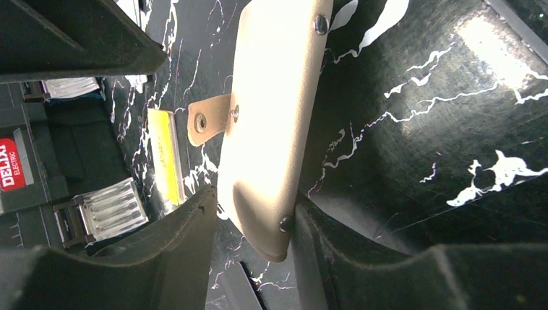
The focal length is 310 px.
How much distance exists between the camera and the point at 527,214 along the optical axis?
95 mm

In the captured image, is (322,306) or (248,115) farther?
(248,115)

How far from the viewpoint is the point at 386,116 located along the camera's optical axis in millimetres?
122

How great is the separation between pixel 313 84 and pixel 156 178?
0.271 meters

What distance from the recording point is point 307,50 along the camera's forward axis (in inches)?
4.23

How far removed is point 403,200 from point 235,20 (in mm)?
133

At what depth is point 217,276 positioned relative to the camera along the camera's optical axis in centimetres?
28.3

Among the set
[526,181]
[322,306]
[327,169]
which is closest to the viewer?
[322,306]

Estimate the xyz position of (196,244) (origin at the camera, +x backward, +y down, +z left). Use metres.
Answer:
(-0.095, 0.028, 0.024)

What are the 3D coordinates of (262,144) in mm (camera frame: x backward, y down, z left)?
(-132, -4, 5)

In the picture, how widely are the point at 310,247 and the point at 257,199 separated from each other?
2.02 inches

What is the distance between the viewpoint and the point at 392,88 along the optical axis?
11.8 cm

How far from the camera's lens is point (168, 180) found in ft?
1.019

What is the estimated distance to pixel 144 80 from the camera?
306 millimetres

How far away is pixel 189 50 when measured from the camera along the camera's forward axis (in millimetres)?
231

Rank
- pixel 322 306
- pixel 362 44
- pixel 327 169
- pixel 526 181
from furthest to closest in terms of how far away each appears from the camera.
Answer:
1. pixel 327 169
2. pixel 362 44
3. pixel 526 181
4. pixel 322 306

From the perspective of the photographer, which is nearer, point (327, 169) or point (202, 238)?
point (202, 238)

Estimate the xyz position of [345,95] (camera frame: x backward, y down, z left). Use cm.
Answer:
(-13.4, -2.5, -3.0)

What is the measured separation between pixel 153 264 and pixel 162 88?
0.840ft

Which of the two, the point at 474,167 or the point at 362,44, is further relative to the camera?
the point at 362,44

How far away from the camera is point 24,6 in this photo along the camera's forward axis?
10.4 cm

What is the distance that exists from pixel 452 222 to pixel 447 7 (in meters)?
0.071
